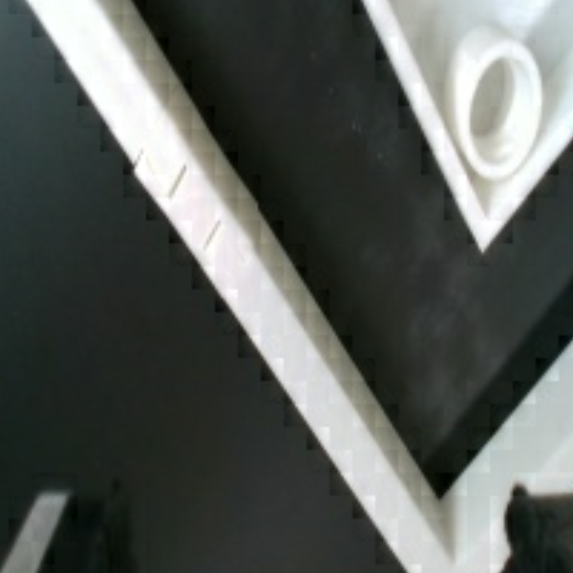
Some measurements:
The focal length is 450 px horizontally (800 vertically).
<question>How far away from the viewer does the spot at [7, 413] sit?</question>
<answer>Roughly 26.0 centimetres from the viewpoint.</answer>
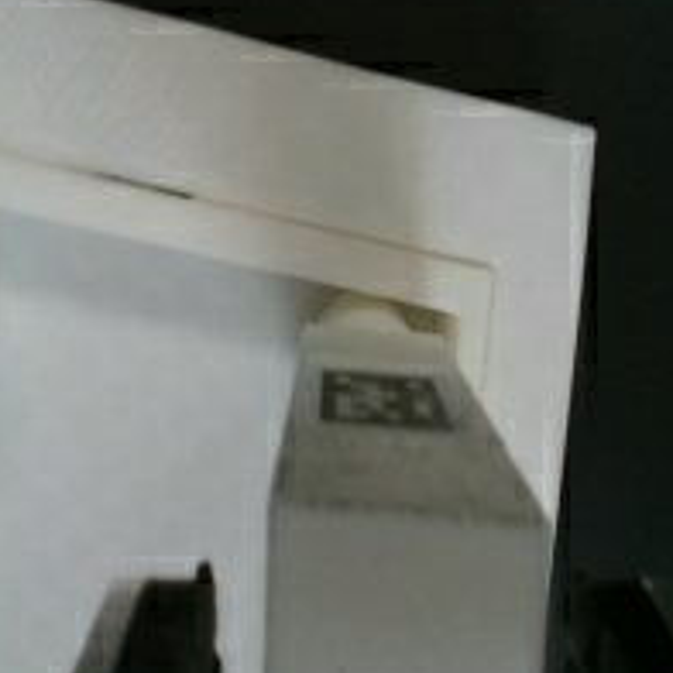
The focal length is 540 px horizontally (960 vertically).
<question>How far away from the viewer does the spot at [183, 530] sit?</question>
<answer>Roughly 15.6 centimetres from the viewpoint.</answer>
